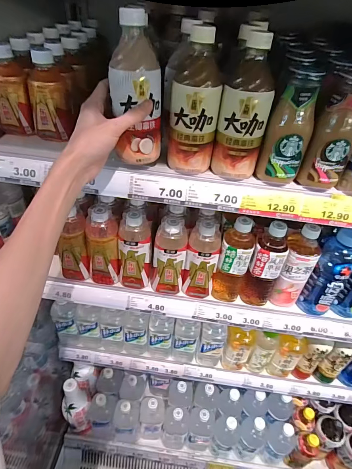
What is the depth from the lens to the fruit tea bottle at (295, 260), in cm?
59.8
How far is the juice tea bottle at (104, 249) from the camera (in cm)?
61.2
